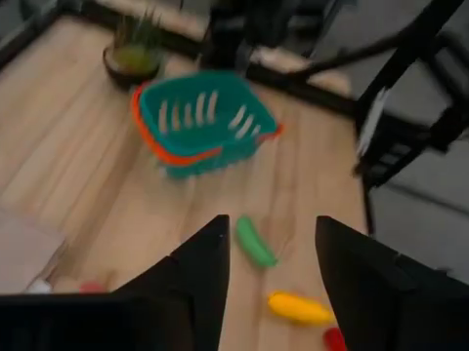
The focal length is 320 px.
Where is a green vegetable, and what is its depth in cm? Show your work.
Position in the image: (255, 248)
Opposite edges: (237, 221), (268, 266)
Size in pixels = sqrt((268 - 237)^2 + (266 - 221)^2) = 55 px
Actual size ≈ 8.4 cm
Depth = focal length * actual size / size in pixels = 320 * 8.4 / 55 = 48.9 cm
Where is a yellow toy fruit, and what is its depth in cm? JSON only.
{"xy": [294, 307], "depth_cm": 44.0}
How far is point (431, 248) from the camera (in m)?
1.822
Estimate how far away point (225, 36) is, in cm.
53.8
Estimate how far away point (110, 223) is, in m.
0.457
